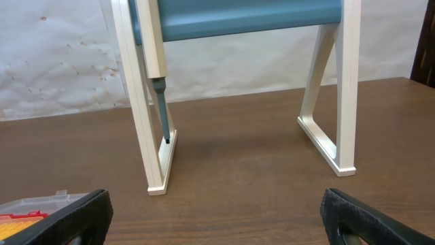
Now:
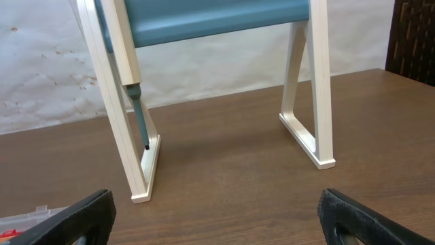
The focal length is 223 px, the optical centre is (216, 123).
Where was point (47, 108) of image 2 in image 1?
[69, 96]
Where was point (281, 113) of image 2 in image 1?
[300, 117]
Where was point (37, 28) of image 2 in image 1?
[65, 19]
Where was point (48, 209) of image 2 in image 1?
[67, 194]
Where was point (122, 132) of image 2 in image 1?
[143, 124]
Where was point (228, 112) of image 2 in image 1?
[245, 112]
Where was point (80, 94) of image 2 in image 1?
[100, 84]
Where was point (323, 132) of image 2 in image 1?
[346, 138]
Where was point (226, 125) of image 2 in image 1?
[243, 125]
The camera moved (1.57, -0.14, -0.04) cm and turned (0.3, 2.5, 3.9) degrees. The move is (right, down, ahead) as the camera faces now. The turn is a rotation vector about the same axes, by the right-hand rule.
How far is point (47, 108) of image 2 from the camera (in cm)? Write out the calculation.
Same point in image 1: (69, 96)
Lens distortion: small
Corrected for the turn = (69, 96) rotated by (-0.3, -2.5, -3.9) degrees = (53, 107)
Disparity in x = 53 - 47 = 6 px, too small to triangulate
Estimated depth: about 60.0 cm
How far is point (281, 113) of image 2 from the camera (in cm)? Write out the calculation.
Same point in image 1: (300, 117)
Lens distortion: small
Corrected for the turn = (300, 117) rotated by (-0.3, -2.5, -3.9) degrees = (289, 113)
Disparity in x = 289 - 281 = 8 px, too small to triangulate
Estimated depth: about 46.5 cm
